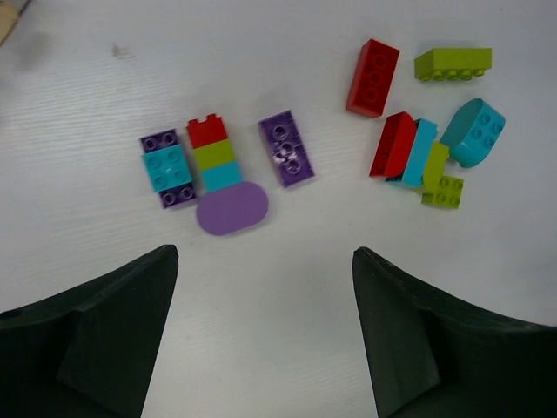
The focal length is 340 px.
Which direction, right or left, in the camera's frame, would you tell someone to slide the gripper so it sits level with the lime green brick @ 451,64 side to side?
right
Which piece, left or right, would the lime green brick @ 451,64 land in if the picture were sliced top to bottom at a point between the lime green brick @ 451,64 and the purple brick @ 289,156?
right
